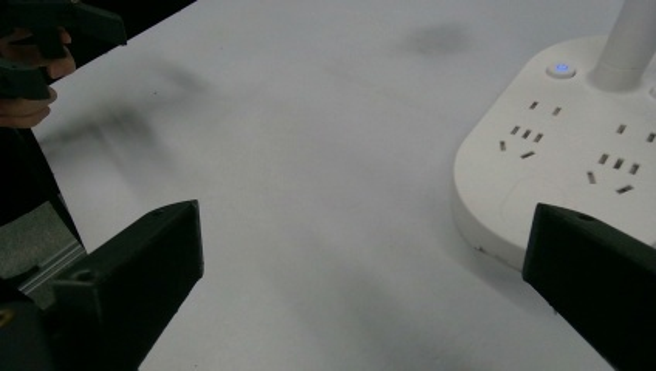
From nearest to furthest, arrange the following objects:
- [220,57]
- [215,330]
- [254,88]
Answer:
[215,330] → [254,88] → [220,57]

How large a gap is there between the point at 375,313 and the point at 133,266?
14.3 centimetres

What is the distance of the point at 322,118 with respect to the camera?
283mm

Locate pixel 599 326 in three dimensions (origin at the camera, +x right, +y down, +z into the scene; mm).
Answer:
(58, 30, 71)

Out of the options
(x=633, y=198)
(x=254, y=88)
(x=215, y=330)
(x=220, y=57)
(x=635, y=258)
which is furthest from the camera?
(x=220, y=57)

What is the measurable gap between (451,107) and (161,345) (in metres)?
0.25

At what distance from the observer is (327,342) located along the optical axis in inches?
7.06

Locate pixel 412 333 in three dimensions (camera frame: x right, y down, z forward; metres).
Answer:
(0.044, 0.075, 0.171)

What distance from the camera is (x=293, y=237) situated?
0.732ft

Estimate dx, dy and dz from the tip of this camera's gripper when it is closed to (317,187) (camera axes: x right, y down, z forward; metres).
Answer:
(-0.015, -0.007, 0.129)

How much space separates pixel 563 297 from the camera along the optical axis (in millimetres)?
80

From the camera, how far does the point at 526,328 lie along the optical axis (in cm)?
15.9

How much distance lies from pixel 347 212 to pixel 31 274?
4.789 ft

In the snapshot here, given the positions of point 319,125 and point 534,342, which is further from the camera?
point 319,125

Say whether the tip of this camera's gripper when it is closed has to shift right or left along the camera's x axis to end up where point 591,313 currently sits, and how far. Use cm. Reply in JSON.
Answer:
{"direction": "right", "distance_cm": 4.9}

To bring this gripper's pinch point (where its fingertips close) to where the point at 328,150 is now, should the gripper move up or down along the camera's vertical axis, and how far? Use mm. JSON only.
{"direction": "up", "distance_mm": 36}

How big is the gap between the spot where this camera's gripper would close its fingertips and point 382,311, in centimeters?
9.3

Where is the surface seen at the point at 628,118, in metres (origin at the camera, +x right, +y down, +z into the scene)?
(0.160, -0.036, 0.176)

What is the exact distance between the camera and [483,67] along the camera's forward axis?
0.27 metres

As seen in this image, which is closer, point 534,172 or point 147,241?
point 147,241

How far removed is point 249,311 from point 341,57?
0.24 meters

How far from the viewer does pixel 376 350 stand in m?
0.17

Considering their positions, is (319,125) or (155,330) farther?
(319,125)

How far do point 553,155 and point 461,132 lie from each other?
0.07 m

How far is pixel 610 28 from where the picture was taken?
257 millimetres

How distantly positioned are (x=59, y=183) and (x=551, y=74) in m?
0.43

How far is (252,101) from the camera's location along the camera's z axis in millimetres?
324
